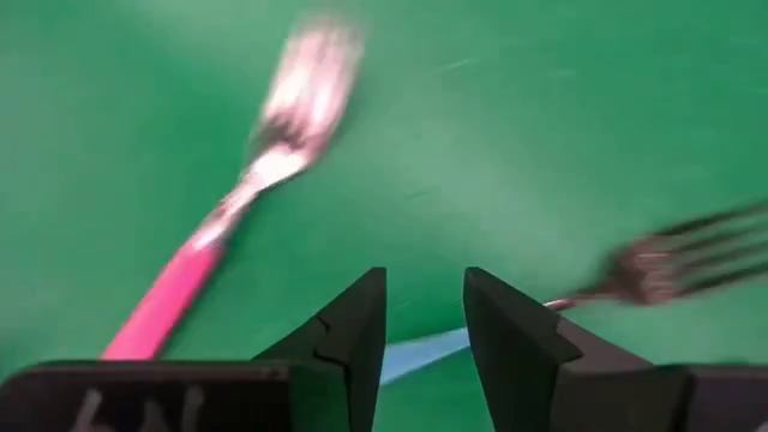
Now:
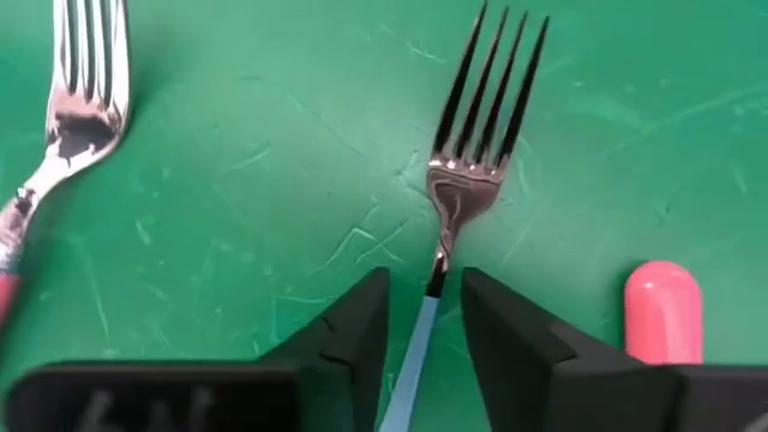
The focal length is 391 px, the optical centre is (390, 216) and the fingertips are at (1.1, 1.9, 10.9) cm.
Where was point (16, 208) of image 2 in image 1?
[226, 208]
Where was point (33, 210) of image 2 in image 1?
[237, 212]
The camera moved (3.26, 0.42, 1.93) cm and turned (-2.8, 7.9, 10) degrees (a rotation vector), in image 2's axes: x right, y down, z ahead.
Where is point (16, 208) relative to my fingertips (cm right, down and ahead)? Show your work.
Match in image 1: (226, 208)
Lens distortion: small
With the camera's turn undone = (226, 208) rotated by (2.8, -7.9, -10) degrees = (158, 223)
Shift in x = 158 - 16 = 142 px
Pixels from centre = 158 - 390 = -232 px
Depth = (focal length × move right - pixels from centre × move ahead) / shift = (391 × 3.26 - (-232) × 1.93) / 142 = (1274.66 - (-447.76)) / 142 = 1722.42 / 142 = 12.1 cm
Right of the camera ≈ -11.8 cm
Down from the camera ≈ -0.3 cm
From the fingertips = (right, down, depth) - fingertips = (-11.8, -0.3, 12.1) - (1.1, 1.9, 10.9) = (-12.9, -2.2, 1.2) cm
If I closed now, would that point be between the fingertips? no
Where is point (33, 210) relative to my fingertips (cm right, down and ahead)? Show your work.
Match in image 1: (237, 212)
Lens distortion: small
With the camera's turn undone = (237, 212) rotated by (2.8, -7.9, -10) degrees = (171, 225)
Shift in x = 171 - 33 = 138 px
Pixels from centre = 171 - 390 = -219 px
Depth = (focal length × move right - pixels from centre × move ahead) / shift = (391 × 3.26 - (-219) × 1.93) / 138 = (1274.66 - (-422.67)) / 138 = 1697.33 / 138 = 12.3 cm
Right of the camera ≈ -11.5 cm
Down from the camera ≈ -0.2 cm
From the fingertips = (right, down, depth) - fingertips = (-11.5, -0.2, 12.3) - (1.1, 1.9, 10.9) = (-12.6, -2.1, 1.4) cm
If I closed now, would that point be between the fingertips? no
